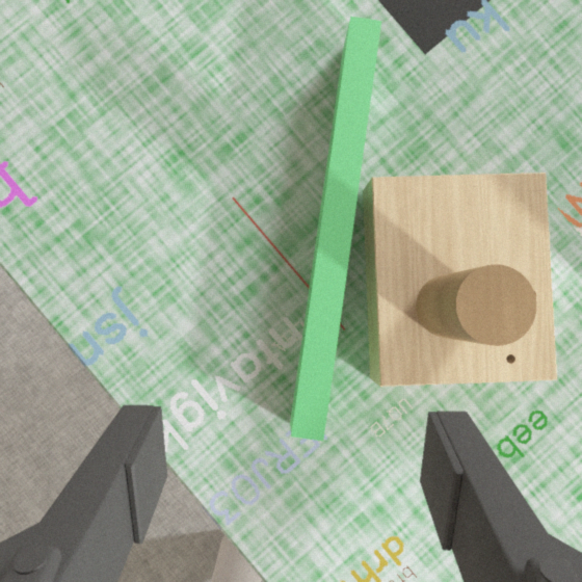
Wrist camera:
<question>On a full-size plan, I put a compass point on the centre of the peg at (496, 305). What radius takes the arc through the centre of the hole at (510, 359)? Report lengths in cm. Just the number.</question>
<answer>3.7</answer>
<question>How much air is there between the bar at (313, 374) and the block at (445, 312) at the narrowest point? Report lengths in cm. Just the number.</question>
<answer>0.5</answer>
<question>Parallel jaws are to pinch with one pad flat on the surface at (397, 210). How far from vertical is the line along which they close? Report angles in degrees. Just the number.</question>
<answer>0</answer>
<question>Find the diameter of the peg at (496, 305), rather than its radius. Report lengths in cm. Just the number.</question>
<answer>2.8</answer>
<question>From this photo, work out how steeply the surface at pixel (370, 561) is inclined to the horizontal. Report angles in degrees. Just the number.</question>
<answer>0</answer>
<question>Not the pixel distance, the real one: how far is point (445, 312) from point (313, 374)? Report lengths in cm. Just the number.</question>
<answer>6.5</answer>
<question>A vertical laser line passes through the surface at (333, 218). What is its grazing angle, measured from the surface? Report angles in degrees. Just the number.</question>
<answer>90</answer>
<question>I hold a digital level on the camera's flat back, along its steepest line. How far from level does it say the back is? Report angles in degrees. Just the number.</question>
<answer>3</answer>
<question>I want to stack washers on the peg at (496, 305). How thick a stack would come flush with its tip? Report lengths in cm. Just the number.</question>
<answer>4.9</answer>
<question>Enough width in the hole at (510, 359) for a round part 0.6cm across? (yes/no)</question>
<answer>no</answer>
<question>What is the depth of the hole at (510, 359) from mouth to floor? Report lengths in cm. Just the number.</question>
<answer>0.7</answer>
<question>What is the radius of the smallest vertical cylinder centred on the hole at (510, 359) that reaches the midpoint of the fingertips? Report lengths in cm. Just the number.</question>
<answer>10.0</answer>
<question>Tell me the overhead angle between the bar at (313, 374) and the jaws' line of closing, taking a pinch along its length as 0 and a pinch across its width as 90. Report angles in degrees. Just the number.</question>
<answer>83</answer>
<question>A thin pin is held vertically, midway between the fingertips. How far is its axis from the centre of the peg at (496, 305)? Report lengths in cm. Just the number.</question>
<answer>7.9</answer>
